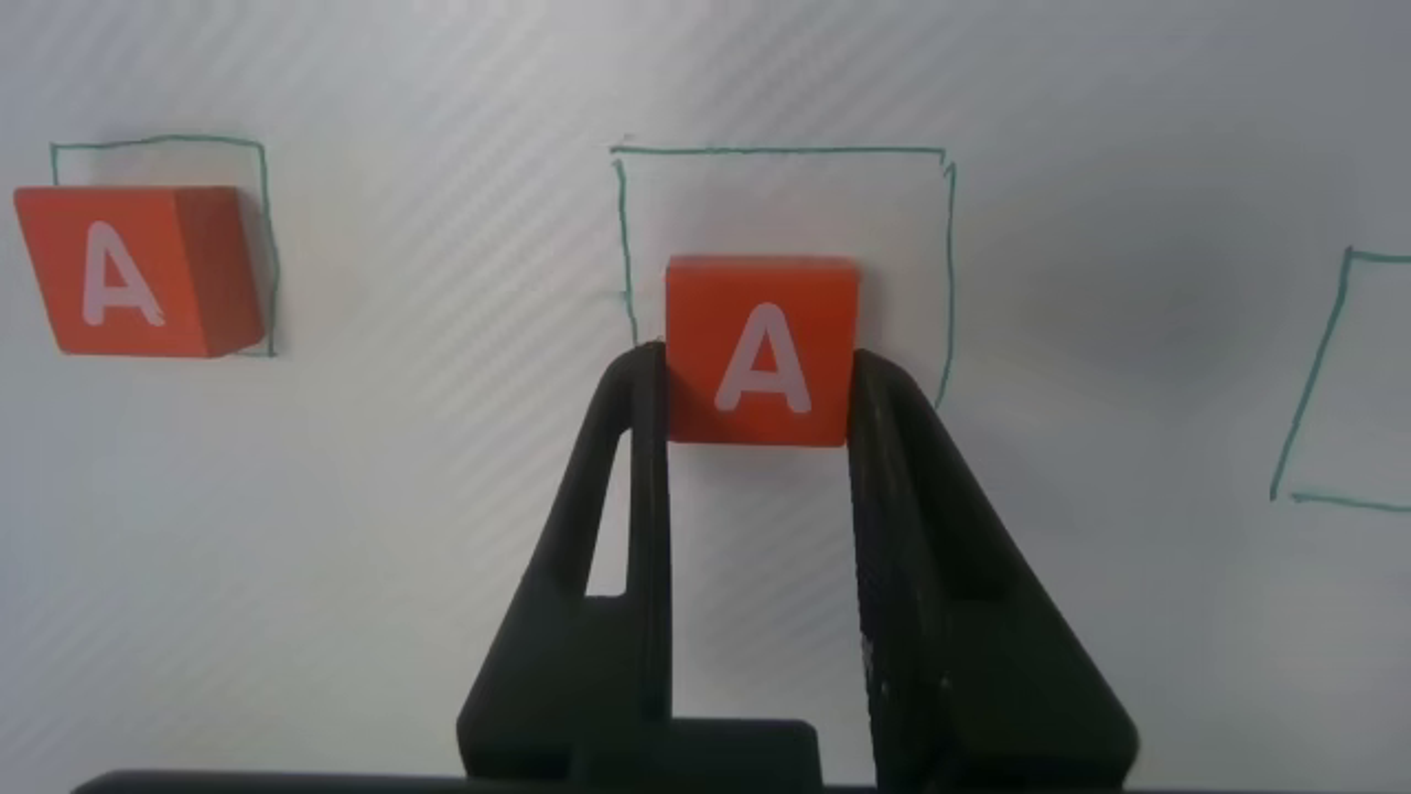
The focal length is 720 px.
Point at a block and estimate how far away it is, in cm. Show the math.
Pixel: (139, 254)
Endpoints: (139, 188), (139, 353)
Apparent size = 353 − 188 = 165 px
Real size ≈ 2.9 cm
Distance = focal length × real size / apparent size = 720 × 2.9 / 165 = 12.7 cm
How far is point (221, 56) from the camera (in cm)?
12.5
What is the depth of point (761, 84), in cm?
11.8
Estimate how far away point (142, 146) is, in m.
0.131
